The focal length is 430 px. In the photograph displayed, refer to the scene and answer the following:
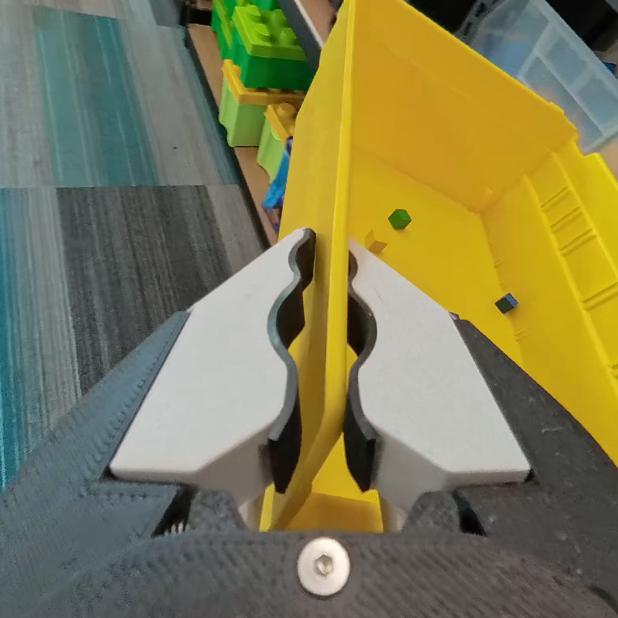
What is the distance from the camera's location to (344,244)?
0.122m

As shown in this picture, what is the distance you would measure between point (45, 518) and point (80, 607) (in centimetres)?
1.7

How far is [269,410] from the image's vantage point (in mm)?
76

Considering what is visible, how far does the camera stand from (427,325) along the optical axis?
3.63 inches

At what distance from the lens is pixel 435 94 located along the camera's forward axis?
11.61 inches

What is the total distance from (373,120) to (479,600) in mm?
317

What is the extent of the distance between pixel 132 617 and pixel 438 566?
0.034 meters

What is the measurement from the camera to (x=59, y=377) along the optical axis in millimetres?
1108

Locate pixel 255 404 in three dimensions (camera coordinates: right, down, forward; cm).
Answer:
(-0.9, 1.6, 7.7)

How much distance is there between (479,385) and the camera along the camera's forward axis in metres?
0.078

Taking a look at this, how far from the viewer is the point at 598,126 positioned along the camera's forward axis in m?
0.531

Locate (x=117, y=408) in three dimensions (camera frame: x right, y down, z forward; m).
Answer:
(-0.032, 0.016, 0.077)

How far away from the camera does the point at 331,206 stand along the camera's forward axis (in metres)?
0.133

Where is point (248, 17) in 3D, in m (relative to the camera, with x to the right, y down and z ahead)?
(-0.177, -0.868, 1.215)

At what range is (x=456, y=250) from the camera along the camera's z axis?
0.324 m
